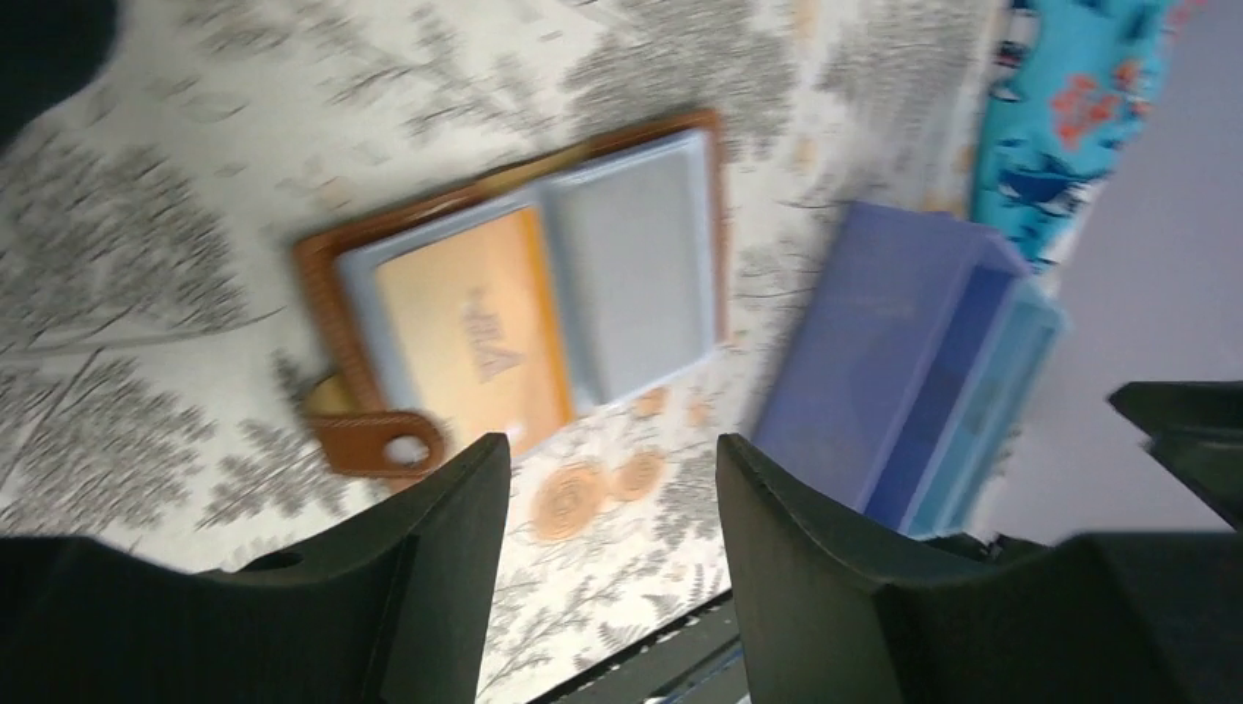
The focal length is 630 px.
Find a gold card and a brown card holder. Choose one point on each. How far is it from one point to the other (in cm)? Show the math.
Gold card: pixel (468, 286), depth ~ 18.9 cm
Brown card holder: pixel (355, 424), depth ~ 17.3 cm
Offset in the image plane ~ 4.8 cm
Depth offset = 18.9 - 17.3 = 1.6 cm
Total distance = sqrt(offset in the image plane**2 + depth offset**2) = sqrt(4.8**2 + 1.6**2) = 5.1 cm
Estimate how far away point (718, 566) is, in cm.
38.5
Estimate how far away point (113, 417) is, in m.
0.15
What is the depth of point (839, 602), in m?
0.07
